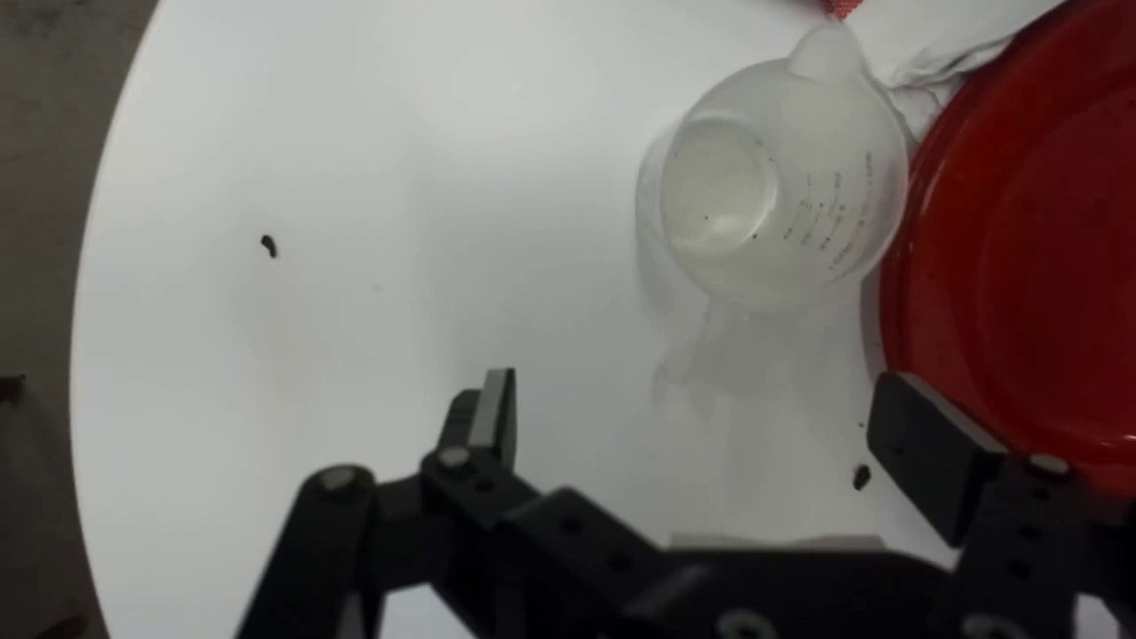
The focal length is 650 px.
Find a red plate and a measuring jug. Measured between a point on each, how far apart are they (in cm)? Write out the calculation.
Red plate: pixel (1038, 240), depth ≈ 28.7 cm
Measuring jug: pixel (786, 204), depth ≈ 29.3 cm
Difference in the image plane ≈ 11.0 cm
Depth difference = 29.3 - 28.7 = 0.6 cm
Total distance = √(difference in the image plane² + depth difference²) = √(11.0² + 0.6²) = 11.0 cm
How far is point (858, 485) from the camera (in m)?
0.322
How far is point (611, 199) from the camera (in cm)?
29.0
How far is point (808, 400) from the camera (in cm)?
31.3
